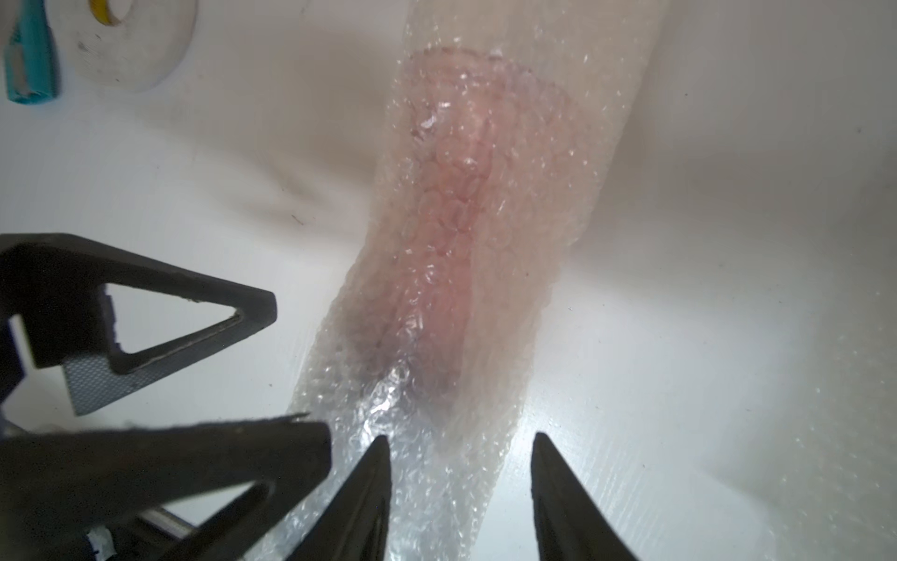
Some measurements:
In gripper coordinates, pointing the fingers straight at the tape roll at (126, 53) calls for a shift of 26.0 cm left and 12.3 cm up.
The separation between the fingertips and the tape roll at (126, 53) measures 36.7 cm.
